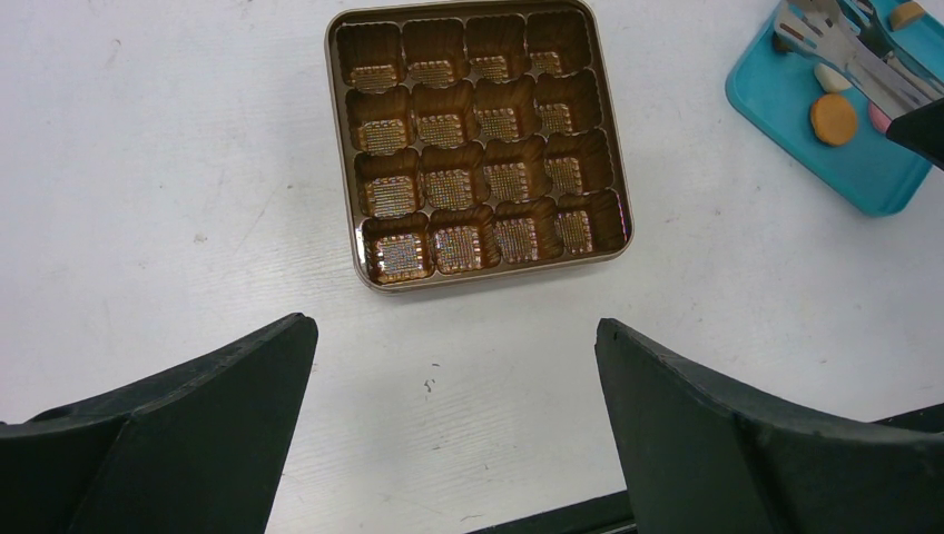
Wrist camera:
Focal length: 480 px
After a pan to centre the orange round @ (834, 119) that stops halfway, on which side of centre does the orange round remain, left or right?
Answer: right
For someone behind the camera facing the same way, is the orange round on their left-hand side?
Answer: no
